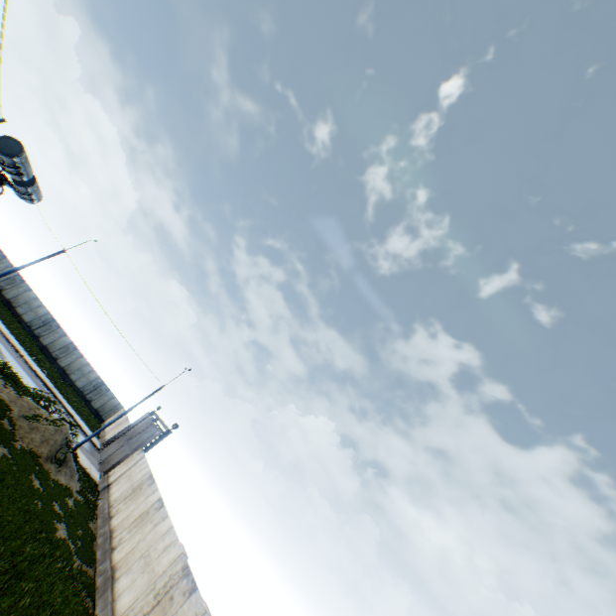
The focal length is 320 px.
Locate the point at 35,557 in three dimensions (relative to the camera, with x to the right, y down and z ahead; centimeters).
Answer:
(-980, 897, 1150)

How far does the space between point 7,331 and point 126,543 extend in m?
28.0

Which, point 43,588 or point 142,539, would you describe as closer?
point 43,588

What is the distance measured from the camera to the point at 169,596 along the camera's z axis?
39.3 ft

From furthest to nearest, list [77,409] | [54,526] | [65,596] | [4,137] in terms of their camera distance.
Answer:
[77,409] > [54,526] > [65,596] > [4,137]

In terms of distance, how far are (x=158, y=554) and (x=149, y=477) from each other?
8549 mm

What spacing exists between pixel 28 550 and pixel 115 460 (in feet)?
64.5

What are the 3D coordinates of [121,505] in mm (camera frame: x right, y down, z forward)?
(-11900, 12576, 20359)

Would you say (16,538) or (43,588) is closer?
(43,588)

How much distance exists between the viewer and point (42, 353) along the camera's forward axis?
131 ft

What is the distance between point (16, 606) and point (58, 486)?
1100 centimetres

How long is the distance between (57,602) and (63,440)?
40.0ft

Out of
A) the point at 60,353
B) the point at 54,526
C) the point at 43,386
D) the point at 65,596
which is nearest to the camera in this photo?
the point at 65,596

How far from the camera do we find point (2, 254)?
41655 millimetres

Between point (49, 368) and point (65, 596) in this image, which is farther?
point (49, 368)

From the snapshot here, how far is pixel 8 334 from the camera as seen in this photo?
1249 inches

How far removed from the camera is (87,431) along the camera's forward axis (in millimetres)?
34282

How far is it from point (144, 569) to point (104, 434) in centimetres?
3064

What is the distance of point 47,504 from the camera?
15738mm

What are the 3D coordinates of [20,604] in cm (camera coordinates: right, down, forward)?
(-858, 883, 955)

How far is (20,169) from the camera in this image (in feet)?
37.3

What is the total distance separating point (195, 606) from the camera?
11.0 metres

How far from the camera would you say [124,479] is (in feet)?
77.9
